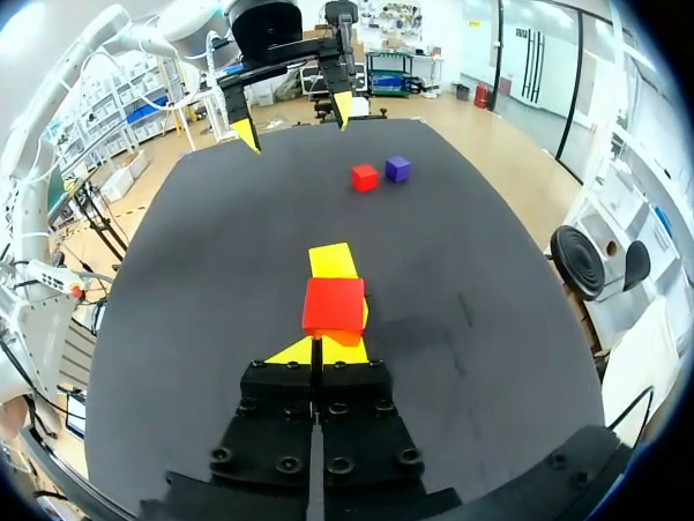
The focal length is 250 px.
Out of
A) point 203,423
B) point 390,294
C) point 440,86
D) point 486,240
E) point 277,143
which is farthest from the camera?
point 440,86

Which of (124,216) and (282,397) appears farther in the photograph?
(124,216)

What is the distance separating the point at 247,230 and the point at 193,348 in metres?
0.179

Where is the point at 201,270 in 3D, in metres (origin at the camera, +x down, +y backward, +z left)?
(0.015, -0.279, 0.189)

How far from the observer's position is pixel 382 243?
304mm

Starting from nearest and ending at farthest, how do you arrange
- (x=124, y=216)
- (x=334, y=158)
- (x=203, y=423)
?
(x=203, y=423)
(x=334, y=158)
(x=124, y=216)

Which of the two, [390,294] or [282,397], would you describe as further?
[390,294]

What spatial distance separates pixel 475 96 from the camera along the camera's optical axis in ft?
10.961

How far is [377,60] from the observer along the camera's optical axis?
9.834 feet

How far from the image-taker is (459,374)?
19.9cm

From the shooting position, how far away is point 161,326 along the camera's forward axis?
22.6 centimetres

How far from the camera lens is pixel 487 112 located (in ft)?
10.175

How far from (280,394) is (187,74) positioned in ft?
14.927

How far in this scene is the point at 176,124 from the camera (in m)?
2.795

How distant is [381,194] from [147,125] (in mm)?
4860

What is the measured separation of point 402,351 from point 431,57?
190.83 inches

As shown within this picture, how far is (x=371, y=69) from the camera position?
9.845ft

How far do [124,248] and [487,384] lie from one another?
5.581 ft

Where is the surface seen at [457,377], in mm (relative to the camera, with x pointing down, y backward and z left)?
(112, -198, -108)

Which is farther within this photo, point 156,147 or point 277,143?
point 156,147

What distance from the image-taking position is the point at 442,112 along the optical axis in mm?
2828

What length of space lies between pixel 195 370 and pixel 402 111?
345.0 centimetres

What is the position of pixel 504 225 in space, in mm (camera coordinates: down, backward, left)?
(-51, -321, -246)
